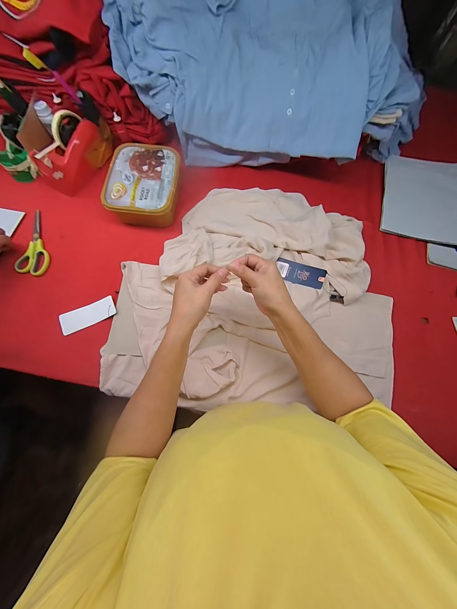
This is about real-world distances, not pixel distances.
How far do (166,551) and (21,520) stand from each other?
63.71 inches

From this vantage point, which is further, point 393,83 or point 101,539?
point 393,83

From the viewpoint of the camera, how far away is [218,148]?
0.571 meters

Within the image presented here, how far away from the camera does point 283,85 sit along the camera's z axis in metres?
0.472

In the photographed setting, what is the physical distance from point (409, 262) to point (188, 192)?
0.602m

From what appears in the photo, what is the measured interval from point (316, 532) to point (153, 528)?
0.413 feet

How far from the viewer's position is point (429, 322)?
490mm

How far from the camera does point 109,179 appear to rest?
511 millimetres

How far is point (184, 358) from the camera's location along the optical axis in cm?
32.9

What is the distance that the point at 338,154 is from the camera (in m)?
0.504

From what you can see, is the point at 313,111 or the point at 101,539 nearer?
the point at 101,539

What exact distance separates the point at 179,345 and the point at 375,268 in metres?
0.529

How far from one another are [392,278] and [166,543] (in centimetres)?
62.9

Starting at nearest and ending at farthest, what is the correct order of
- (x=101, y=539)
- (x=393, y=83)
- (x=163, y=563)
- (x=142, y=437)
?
(x=163, y=563)
(x=101, y=539)
(x=142, y=437)
(x=393, y=83)

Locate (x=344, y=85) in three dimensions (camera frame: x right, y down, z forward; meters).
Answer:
(0.242, -0.456, 0.443)

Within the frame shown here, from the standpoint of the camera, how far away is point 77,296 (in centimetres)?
50.5

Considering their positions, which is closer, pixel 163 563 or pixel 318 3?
pixel 163 563

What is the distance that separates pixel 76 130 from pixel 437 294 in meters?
0.982

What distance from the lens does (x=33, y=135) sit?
20.94 inches

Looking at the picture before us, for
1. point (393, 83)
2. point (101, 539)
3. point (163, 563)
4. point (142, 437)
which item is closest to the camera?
point (163, 563)

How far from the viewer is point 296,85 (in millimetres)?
466

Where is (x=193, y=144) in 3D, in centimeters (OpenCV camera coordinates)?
(-9.2, -42.4, 56.4)

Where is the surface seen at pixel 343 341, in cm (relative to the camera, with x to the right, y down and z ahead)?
(25.6, 8.2, 47.6)
